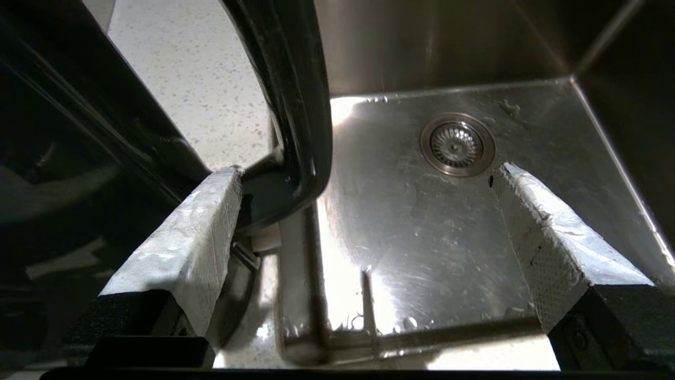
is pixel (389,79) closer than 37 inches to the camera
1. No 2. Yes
2
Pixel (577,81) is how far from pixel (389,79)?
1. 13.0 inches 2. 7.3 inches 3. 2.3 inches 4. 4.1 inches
1
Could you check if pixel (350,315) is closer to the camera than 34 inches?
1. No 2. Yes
2
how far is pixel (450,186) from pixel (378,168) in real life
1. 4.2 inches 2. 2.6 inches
1
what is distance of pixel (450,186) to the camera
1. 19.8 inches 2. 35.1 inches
1
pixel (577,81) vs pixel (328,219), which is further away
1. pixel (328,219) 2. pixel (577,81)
2
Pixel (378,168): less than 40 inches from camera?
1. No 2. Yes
2
